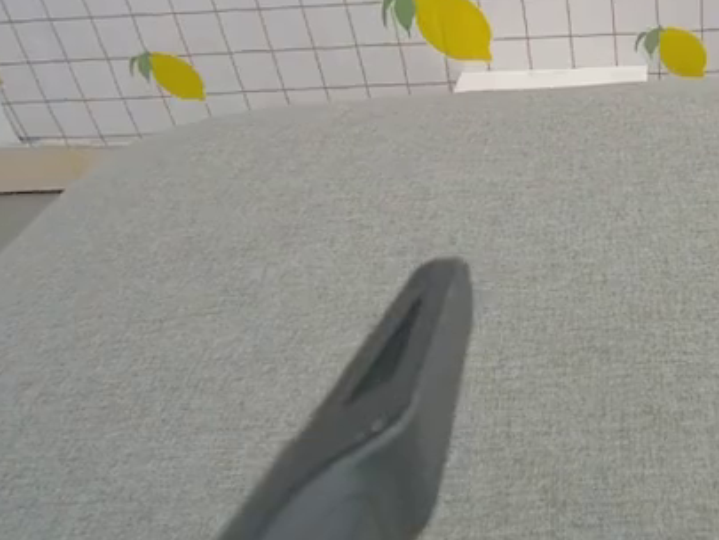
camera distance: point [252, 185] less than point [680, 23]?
yes

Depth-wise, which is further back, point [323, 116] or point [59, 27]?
point [59, 27]

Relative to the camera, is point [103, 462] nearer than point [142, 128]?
yes

